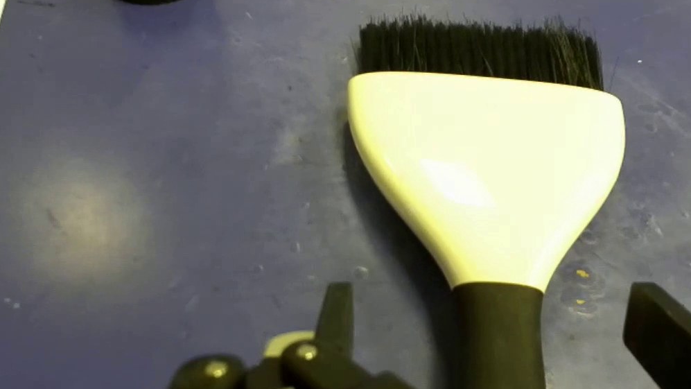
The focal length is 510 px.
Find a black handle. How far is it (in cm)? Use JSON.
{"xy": [497, 306], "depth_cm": 19.4}
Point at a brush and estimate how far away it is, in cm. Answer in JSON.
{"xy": [488, 125], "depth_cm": 24.5}
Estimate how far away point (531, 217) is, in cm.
21.7
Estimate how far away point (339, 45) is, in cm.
31.6
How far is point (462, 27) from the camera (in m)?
0.312
